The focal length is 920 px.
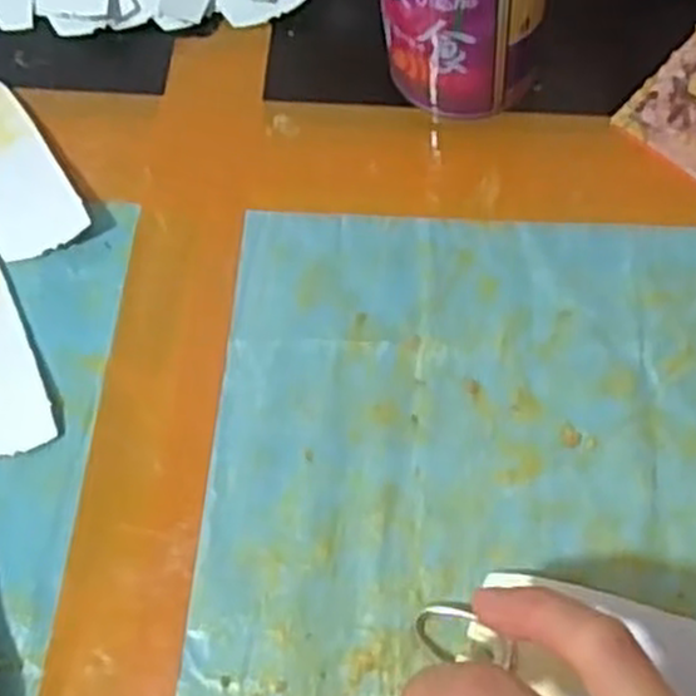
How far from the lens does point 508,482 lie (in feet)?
1.046

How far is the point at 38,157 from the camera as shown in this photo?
37.9 cm

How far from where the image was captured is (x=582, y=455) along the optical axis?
318mm

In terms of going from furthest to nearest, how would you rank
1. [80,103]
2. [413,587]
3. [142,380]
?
[80,103] > [142,380] > [413,587]

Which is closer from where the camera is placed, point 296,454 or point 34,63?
point 296,454

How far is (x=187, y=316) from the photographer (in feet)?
1.159

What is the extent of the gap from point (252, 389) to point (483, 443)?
8.5 cm

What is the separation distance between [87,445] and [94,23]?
19.4 centimetres

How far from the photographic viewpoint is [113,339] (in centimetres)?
35.1

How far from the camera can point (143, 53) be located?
40.8 cm

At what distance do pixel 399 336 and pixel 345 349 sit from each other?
0.067 ft

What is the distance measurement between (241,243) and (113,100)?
0.093 meters

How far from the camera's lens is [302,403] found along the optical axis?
336mm

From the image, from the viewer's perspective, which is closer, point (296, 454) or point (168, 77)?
point (296, 454)

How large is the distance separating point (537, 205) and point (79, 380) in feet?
0.606

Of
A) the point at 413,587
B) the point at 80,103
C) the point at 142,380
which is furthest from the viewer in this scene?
the point at 80,103

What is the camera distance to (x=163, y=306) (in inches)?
14.02

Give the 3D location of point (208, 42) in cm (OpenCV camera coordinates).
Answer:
(-6.2, -13.6, 40.6)

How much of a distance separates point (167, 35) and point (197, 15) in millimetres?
16

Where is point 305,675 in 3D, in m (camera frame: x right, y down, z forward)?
(-0.013, 0.101, 0.301)

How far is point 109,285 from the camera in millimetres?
361

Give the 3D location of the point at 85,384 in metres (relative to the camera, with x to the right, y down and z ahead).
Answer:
(-0.093, 0.012, 0.343)
